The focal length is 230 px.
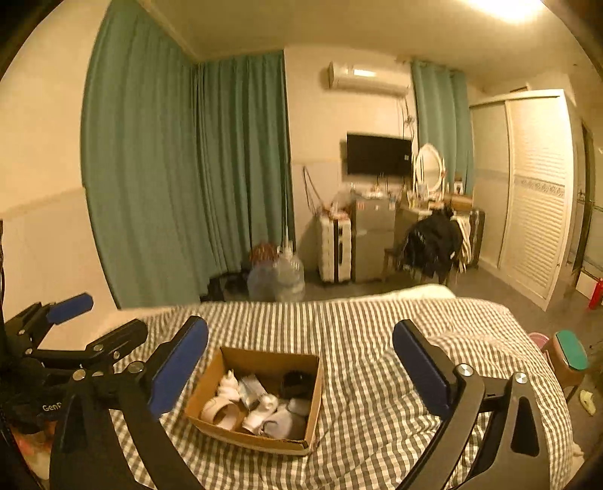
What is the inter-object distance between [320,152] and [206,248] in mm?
1510

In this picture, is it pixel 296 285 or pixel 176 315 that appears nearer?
pixel 176 315

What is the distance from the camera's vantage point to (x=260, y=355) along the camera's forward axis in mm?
438

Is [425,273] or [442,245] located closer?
[442,245]

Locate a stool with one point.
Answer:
(569, 358)

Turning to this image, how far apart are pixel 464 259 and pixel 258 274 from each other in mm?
1710

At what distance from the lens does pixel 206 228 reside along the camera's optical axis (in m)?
2.27

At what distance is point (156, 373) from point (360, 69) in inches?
101.51

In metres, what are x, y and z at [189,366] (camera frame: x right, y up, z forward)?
(-0.048, -0.049, 0.083)

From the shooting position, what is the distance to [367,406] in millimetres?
372

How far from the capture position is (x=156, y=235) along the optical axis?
4.246 ft

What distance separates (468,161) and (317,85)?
2.00 meters

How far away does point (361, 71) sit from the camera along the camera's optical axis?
1.74 metres

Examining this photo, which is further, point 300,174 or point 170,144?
point 300,174

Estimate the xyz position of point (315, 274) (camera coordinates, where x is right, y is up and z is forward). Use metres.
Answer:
(0.147, -0.231, 2.401)

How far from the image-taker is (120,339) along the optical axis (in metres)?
0.10

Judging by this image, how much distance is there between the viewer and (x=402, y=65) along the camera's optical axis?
5.924ft

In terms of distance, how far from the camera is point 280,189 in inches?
92.31
